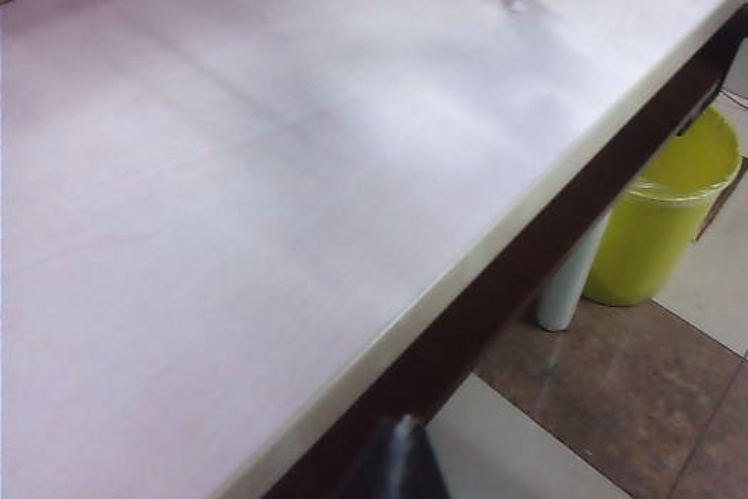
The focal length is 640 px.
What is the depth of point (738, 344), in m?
1.028
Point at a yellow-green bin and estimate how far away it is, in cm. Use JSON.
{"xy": [659, 213], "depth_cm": 88.8}
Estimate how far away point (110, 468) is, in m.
0.165
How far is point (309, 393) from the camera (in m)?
0.181
